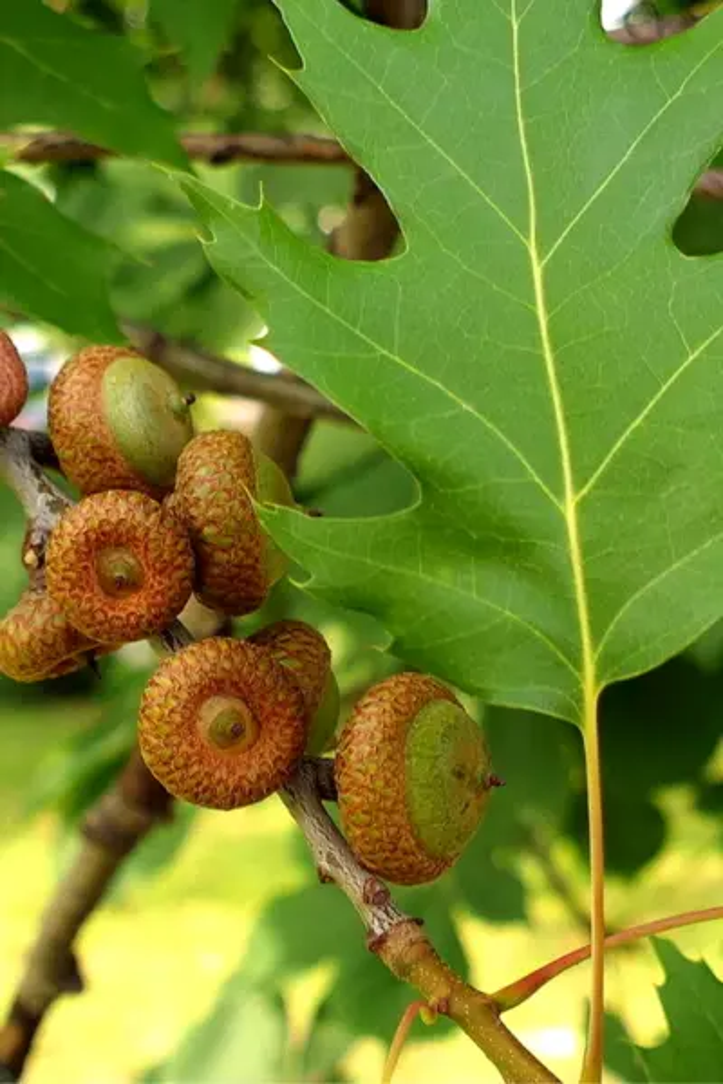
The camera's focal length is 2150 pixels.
Prompt: Estimate the real-world distance between the leaf stem at (595, 900) and the acorn at (411, 779). (Unit: centimetres) No need to be exact. Answer in a sentence.
Response: They're about 2 centimeters apart.

Prompt: For this image, determine the depth of the acorn at (411, 779). (Unit: centimetres) No need to be exact. Answer in a sentence.
Response: Its depth is about 20 centimeters.

Prompt: How far off is the leaf stem at (595, 900) from whoever took this picture? (Unit: centimetres) No need to be exact. Answer in a sentence.
Response: That's 20 centimeters.

Prompt: Using depth, how far is pixel (172, 700) from pixel (391, 743)? (Unit: centimetres) No need to be exact. Answer in a sentence.
Response: I'd say 2 centimeters.

Prompt: Straight-line distance, pixel (657, 82) to pixel (380, 710)? (Unit: centimetres) No need to be exact. Answer in a sentence.
Response: The distance is about 7 centimeters.

Prompt: the depth at pixel (391, 743)? (Unit: centimetres) No need to be exact. Tell me briefly.
Response: Depth: 19 centimeters.

Prompt: From where this photo was taken, how far away is pixel (380, 710)? (Unit: centimetres) No need to be exact. Tell me briefly.
Response: Estimated at 20 centimeters.

